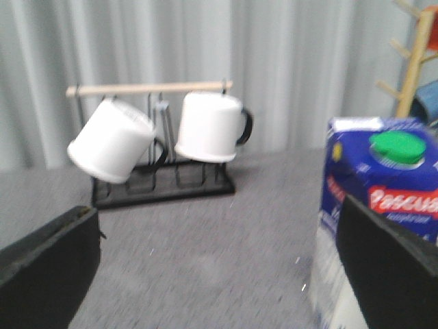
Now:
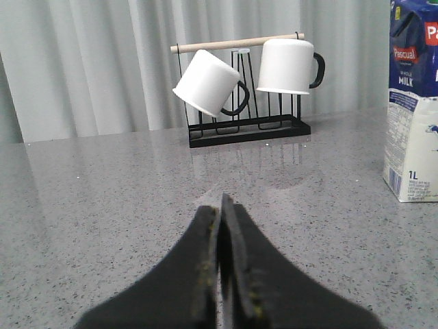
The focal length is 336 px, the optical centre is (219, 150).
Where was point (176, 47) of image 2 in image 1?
[73, 90]
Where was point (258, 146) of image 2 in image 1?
[175, 213]
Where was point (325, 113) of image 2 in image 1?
[253, 154]
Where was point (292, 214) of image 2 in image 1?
out of view
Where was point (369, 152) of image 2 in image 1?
[294, 238]
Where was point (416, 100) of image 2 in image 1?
hidden
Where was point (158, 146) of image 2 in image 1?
[51, 206]
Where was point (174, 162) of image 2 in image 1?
hidden
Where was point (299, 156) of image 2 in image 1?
[219, 241]
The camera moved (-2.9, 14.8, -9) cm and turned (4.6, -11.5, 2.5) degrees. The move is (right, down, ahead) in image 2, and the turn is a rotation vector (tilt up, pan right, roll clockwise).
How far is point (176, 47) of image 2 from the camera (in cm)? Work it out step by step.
Same point in image 1: (73, 90)
Lens distortion: small
With the camera's turn undone = (73, 90) rotated by (-4.6, 11.5, -2.5) degrees = (147, 125)
Disparity in y = 125 - 47 = 78 px
Pixels from centre = 125 - 150 = -25 px
Depth = (focal length · move down - pixels from centre · move ahead) / disparity = (336 · 14.8 - (-25) · (-9)) / 78 = (4972.8 - 225) / 78 = 4747.8 / 78 = 60.9 cm
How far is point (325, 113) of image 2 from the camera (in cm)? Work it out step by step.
Same point in image 1: (253, 154)
Lens distortion: small
With the camera's turn undone = (253, 154) rotated by (-4.6, 11.5, -2.5) degrees = (325, 179)
Disparity in y = 179 - 113 = 66 px
Pixels from centre = 179 - 150 = 29 px
Depth = (focal length · move down - pixels from centre · move ahead) / disparity = (336 · 14.8 - 29 · (-9)) / 66 = (4972.8 - (-261)) / 66 = 5233.8 / 66 = 79.3 cm
